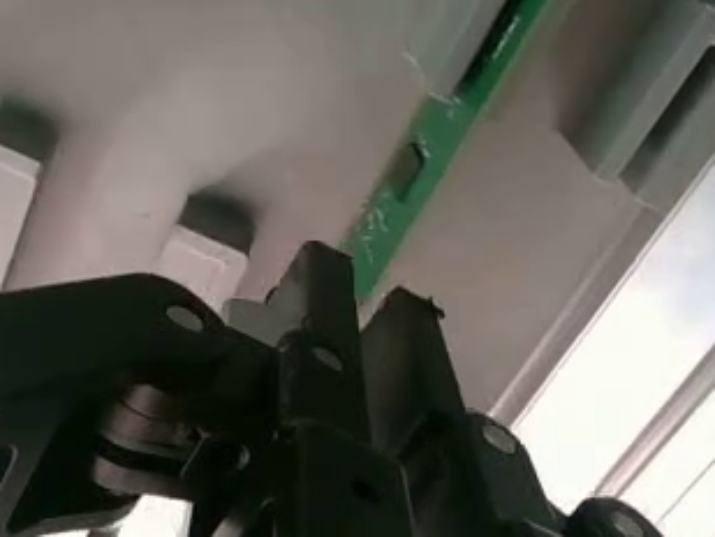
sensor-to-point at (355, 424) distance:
10.9cm.
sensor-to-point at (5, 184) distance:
19.1cm.
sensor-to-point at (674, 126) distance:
17.8cm.
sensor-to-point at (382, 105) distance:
19.6cm.
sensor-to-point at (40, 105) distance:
19.4cm.
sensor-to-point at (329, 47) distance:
19.1cm.
